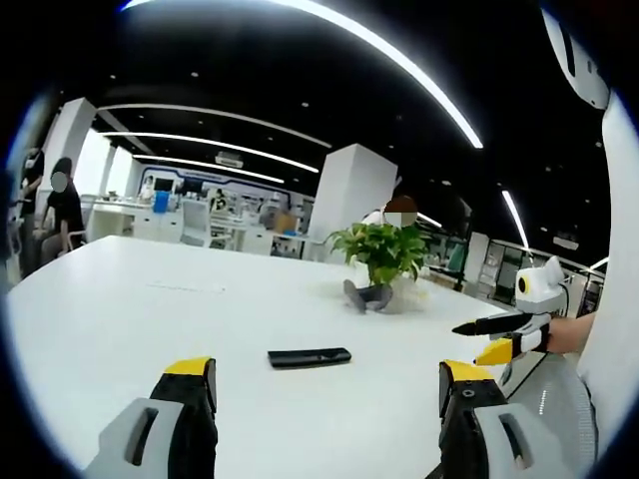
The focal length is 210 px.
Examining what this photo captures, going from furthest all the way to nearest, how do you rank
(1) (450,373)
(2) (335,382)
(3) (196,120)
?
(3) (196,120), (2) (335,382), (1) (450,373)

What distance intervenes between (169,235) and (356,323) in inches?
88.93

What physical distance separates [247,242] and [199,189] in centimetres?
298.6

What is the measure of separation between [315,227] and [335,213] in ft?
1.999

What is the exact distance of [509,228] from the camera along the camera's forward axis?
3532 millimetres

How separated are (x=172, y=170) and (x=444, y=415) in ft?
20.776

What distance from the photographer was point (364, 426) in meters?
0.208

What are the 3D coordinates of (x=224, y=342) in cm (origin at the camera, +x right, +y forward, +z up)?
(-18.8, 31.7, -15.0)

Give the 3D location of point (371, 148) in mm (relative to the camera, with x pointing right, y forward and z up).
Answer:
(671, 3055, 1778)

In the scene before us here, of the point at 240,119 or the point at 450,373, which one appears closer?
the point at 450,373

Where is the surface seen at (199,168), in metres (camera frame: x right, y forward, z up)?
(-3.486, 4.440, 2.378)

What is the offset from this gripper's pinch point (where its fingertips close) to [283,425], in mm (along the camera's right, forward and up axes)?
(-54, 63, -149)

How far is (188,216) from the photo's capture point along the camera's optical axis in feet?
5.732

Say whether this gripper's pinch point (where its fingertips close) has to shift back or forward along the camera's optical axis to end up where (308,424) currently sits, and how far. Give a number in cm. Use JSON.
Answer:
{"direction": "forward", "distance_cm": 7.4}

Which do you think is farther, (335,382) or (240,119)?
(240,119)

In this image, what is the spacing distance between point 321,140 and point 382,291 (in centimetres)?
334.8

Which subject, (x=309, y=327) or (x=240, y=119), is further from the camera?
(x=240, y=119)

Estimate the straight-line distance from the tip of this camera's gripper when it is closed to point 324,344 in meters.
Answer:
0.311

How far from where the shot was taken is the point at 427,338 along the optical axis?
0.513 meters

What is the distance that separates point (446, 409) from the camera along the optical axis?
0.065 meters

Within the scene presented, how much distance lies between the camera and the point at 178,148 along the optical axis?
12.505ft

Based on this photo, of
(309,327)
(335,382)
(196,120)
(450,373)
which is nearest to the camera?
(450,373)

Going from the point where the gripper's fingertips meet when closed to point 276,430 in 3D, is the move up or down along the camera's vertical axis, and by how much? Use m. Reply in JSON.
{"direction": "down", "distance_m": 0.149}

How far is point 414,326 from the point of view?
1.941ft

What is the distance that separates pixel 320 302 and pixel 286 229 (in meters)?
2.580

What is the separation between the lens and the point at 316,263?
1.269 metres

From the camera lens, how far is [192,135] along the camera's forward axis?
3272mm
